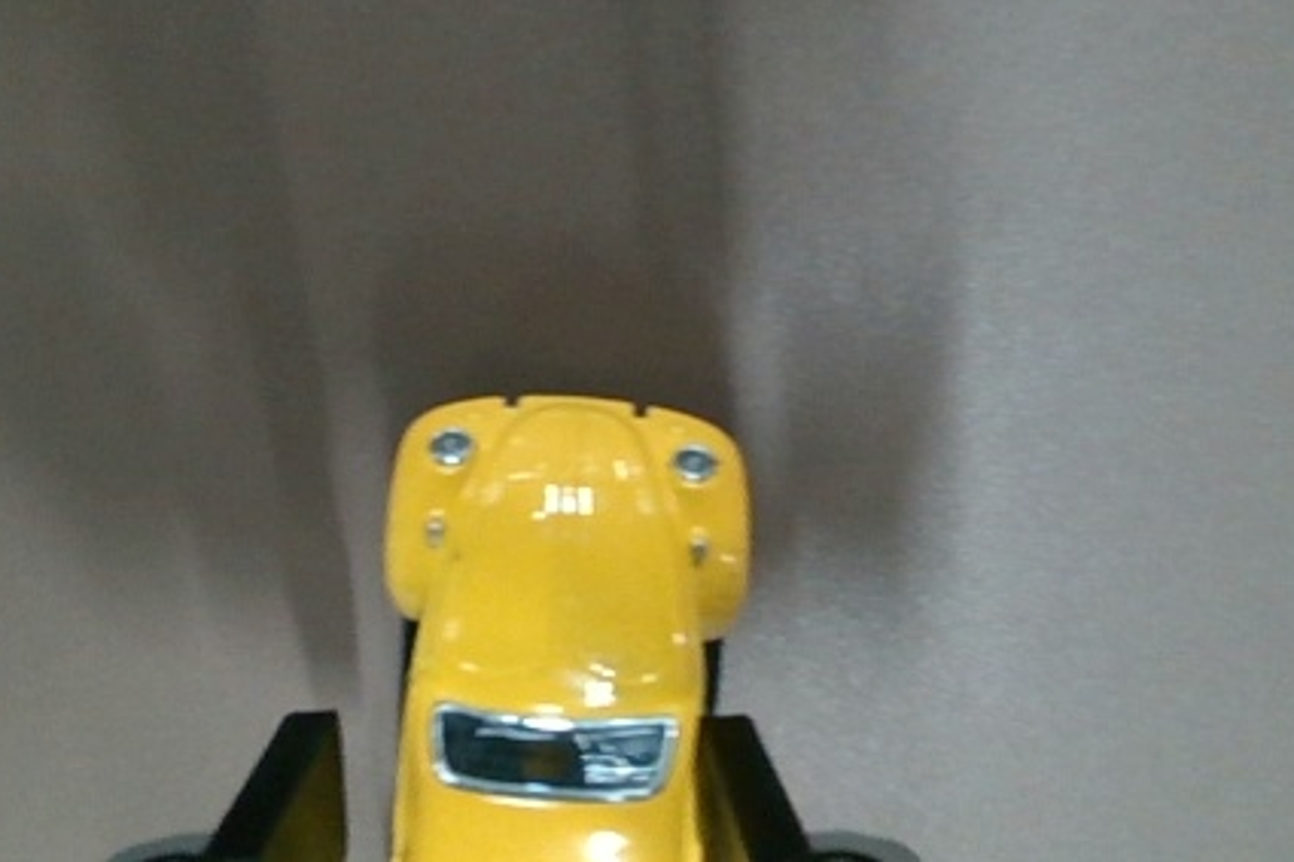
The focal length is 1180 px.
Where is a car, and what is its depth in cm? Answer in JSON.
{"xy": [564, 729], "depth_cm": 13.6}
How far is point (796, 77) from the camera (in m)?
0.149
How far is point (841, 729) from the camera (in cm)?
16.8
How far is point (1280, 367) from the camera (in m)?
0.153
